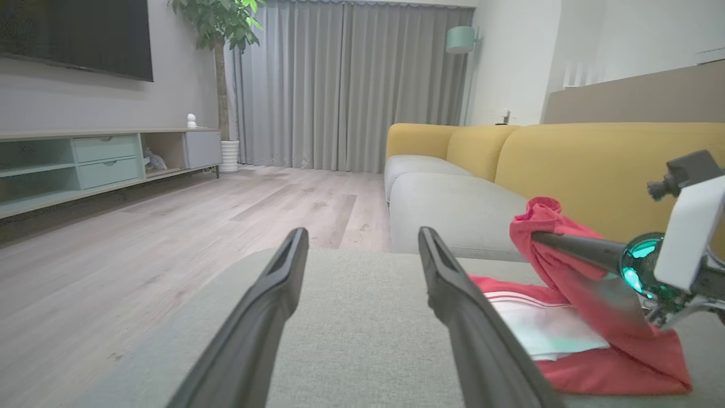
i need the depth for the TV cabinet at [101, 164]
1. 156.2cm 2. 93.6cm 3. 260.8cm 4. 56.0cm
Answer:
1. 156.2cm
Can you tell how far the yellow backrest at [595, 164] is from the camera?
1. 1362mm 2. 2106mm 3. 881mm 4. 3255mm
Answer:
3. 881mm
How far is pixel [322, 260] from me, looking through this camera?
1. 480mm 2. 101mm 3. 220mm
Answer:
1. 480mm
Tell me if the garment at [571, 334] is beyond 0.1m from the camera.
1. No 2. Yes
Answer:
2. Yes
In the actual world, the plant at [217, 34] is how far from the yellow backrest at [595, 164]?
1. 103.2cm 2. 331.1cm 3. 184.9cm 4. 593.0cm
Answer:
2. 331.1cm
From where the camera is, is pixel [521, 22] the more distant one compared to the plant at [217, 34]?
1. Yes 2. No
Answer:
2. No
